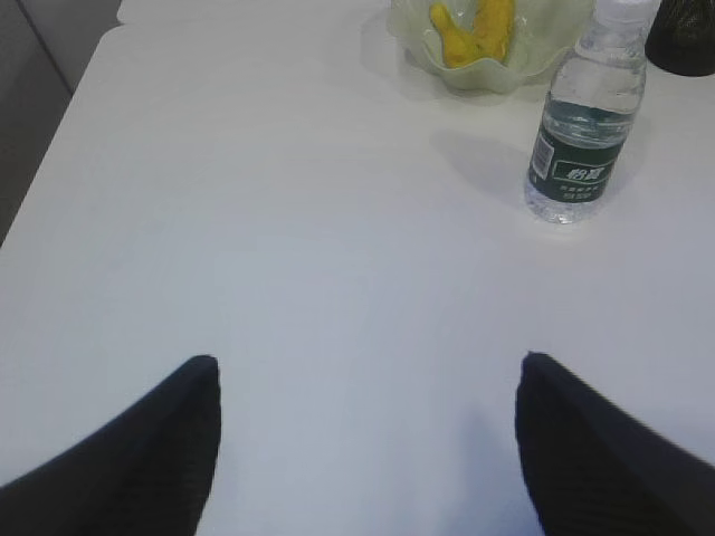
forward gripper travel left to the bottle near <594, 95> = 26.2 centimeters
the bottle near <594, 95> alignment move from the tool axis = right 14.6 centimeters, then up 3.9 centimeters
